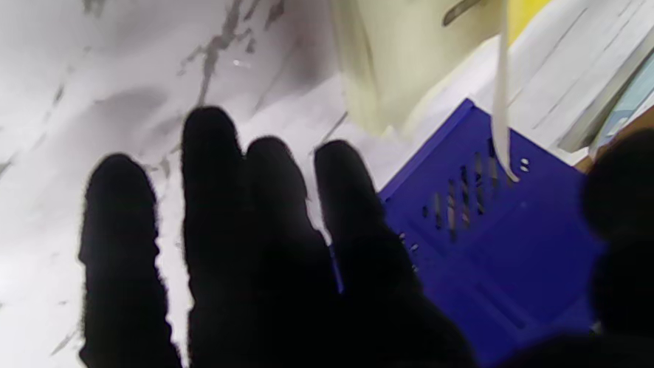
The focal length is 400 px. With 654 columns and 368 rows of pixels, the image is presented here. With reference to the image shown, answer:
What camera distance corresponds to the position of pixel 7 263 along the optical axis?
12.5 cm

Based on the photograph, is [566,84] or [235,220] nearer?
[235,220]

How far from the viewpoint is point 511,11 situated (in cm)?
21.4

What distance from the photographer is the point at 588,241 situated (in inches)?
8.75

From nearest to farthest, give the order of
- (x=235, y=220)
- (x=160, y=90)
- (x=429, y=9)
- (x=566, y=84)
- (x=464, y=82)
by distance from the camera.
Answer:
(x=235, y=220)
(x=160, y=90)
(x=429, y=9)
(x=464, y=82)
(x=566, y=84)

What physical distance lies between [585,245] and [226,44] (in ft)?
0.676

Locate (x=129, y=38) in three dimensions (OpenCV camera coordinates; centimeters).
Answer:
(-5.6, -4.2, 11.2)

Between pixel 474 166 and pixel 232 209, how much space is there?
202 mm

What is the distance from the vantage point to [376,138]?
0.231 m

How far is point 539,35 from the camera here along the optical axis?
29.3cm

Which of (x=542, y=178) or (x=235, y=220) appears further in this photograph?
(x=542, y=178)

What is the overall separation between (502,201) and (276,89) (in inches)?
6.13

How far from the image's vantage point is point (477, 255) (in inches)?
9.49

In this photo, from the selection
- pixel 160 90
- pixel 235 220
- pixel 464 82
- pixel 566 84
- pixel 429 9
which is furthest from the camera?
pixel 566 84

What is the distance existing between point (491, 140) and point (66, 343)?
0.250 meters

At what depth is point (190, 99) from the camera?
0.448 ft

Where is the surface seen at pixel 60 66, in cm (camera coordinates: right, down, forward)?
(-7.2, -3.2, 10.3)

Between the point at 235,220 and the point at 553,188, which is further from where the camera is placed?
the point at 553,188

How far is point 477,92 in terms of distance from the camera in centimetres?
28.2

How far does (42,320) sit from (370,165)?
0.180 meters

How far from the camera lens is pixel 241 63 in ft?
0.466

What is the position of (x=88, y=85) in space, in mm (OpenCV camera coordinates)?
(-69, -28, 111)

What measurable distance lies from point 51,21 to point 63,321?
0.397 ft
